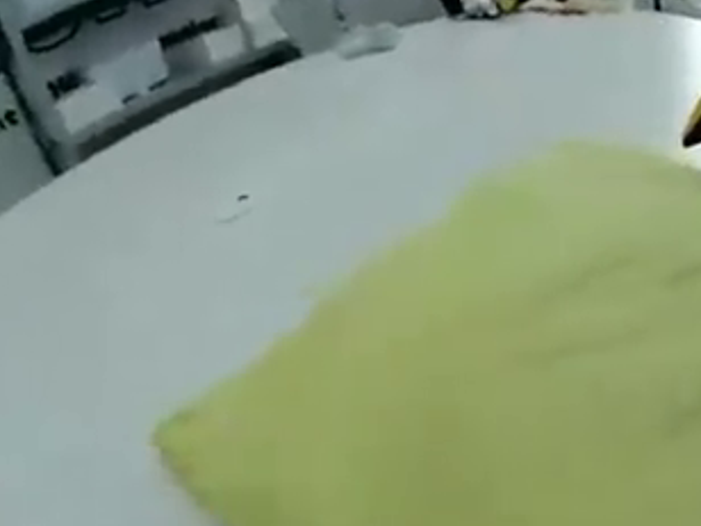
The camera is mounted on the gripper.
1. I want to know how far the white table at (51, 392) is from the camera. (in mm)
237
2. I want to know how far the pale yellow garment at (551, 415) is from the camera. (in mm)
161
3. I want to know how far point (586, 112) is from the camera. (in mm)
433
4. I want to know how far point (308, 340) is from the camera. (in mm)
222
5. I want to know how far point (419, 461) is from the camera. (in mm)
156
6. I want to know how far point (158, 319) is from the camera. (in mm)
273
